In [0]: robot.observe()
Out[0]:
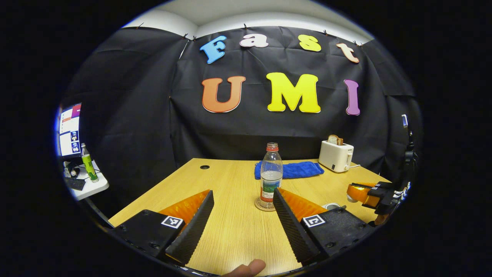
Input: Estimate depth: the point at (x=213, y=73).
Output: The distance between the lens and the point at (x=213, y=73) is 71.6 centimeters.
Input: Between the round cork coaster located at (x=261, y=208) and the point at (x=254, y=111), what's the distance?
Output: The Euclidean distance from the round cork coaster located at (x=261, y=208) to the point at (x=254, y=111) measures 56.9 centimeters.
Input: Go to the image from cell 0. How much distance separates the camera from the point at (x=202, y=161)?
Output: The point at (x=202, y=161) appears at a camera distance of 69.1 centimeters.
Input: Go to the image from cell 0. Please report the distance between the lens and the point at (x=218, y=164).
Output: The point at (x=218, y=164) is at a depth of 65.6 centimeters.
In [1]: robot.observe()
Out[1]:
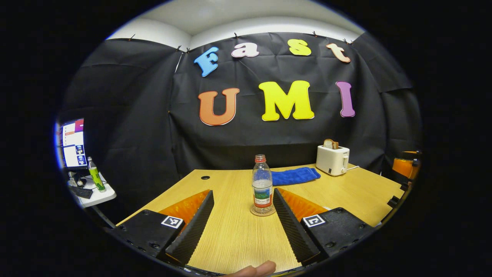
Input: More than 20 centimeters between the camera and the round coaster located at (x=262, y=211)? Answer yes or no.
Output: yes
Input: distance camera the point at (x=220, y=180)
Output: The range from the camera to the point at (x=220, y=180) is 58.2 centimeters.
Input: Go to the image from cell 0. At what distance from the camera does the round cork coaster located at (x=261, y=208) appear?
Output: The round cork coaster located at (x=261, y=208) has a depth from the camera of 29.6 centimeters.
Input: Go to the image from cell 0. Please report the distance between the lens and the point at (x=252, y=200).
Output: The scene depth at the point at (x=252, y=200) is 34.2 centimeters.
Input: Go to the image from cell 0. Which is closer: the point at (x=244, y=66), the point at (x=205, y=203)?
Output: Measured from the camera, the closer of the point at (x=244, y=66) and the point at (x=205, y=203) is the point at (x=205, y=203).
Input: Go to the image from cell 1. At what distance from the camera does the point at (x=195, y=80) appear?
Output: The estimated depth of the point at (x=195, y=80) from the camera is 79.3 centimeters.
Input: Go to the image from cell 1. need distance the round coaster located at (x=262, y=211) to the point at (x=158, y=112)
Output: A straight line from the round coaster located at (x=262, y=211) to the point at (x=158, y=112) would be 87.6 centimeters long.
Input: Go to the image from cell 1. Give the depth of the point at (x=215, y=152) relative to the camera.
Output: Relative to the camera, the point at (x=215, y=152) sits at a depth of 76.6 centimeters.
